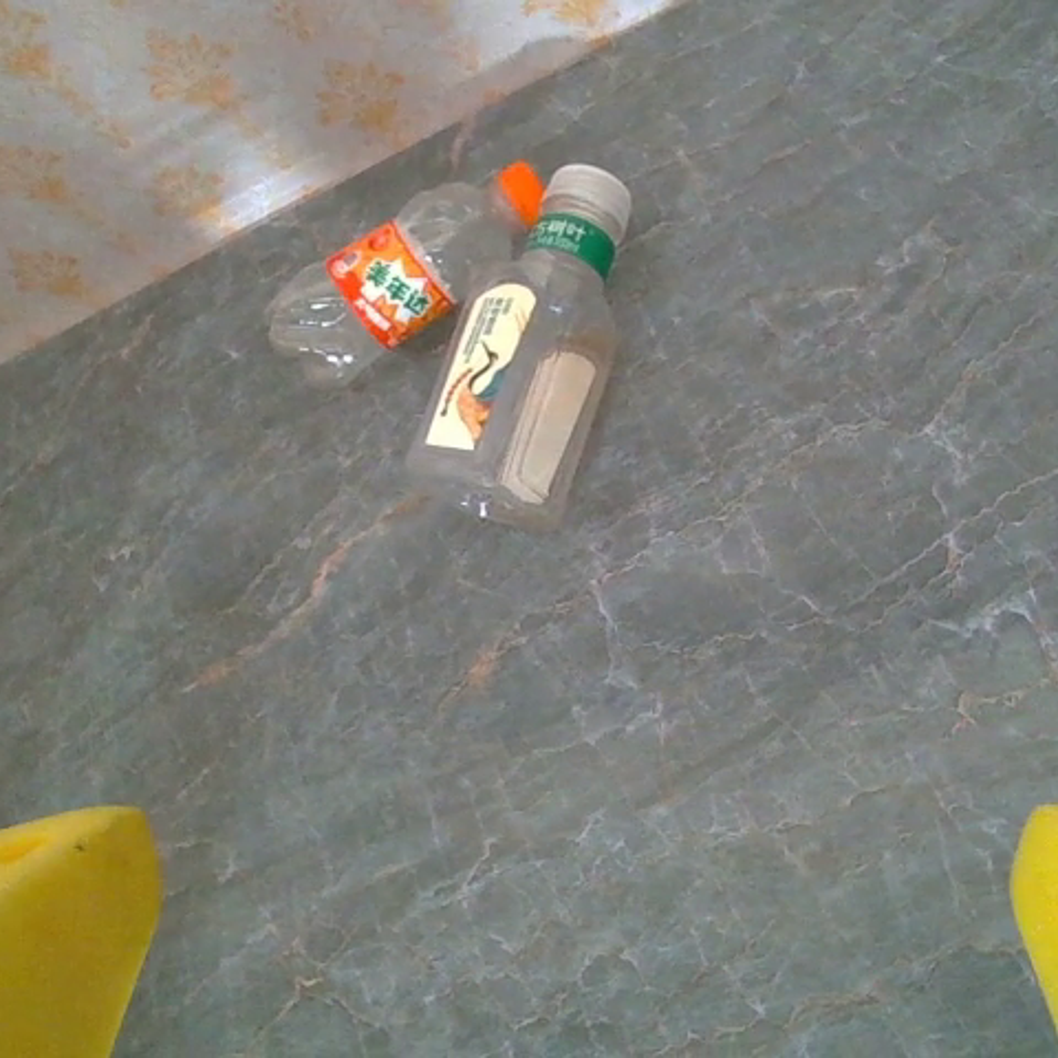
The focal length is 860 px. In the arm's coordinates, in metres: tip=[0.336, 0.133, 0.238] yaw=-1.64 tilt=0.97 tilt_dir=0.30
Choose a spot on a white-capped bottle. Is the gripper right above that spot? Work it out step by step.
White-capped bottle: at (512, 408)
Spot straight below the gripper: (910, 885)
Gap right in the image ≈ -0.119 m
Gap up in the image ≈ 0.180 m
Image right, in the arm's axes = (cos(yaw), sin(yaw)) = (cos(-1.64), sin(-1.64)) = (-0.069, -0.998)
Image up, in the arm's axes = (-sin(yaw), cos(yaw)) = (0.998, -0.069)
Move = gap right × image right + gap up × image up = -0.119 × (-0.069, -0.998) + 0.180 × (0.998, -0.069) = (0.188, 0.106) m
New position = tip + move = (0.336, 0.133) + (0.188, 0.106) = (0.524, 0.239) m
Distance to move = √(0.188² + 0.106²) = 0.216 m
Lined up (within 0.02 m)? 0.216 ≥ 0.02, so no
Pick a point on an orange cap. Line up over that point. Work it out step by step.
Orange cap: at (521, 186)
Spot straight below the gripper: (910, 885)
Gap right in the image ≈ -0.129 m
Gap up in the image ≈ 0.322 m
Image right, in the arm's axes = (cos(yaw), sin(yaw)) = (cos(-1.64), sin(-1.64)) = (-0.069, -0.998)
Image up, in the arm's axes = (-sin(yaw), cos(yaw)) = (0.998, -0.069)
Move = gap right × image right + gap up × image up = -0.129 × (-0.069, -0.998) + 0.322 × (0.998, -0.069) = (0.330, 0.107) m
New position = tip + move = (0.336, 0.133) + (0.330, 0.107) = (0.666, 0.240) m
Distance to move = √(0.330² + 0.107²) = 0.347 m
Lined up before moving (within 0.02 m)? 0.347 ≥ 0.02, so no
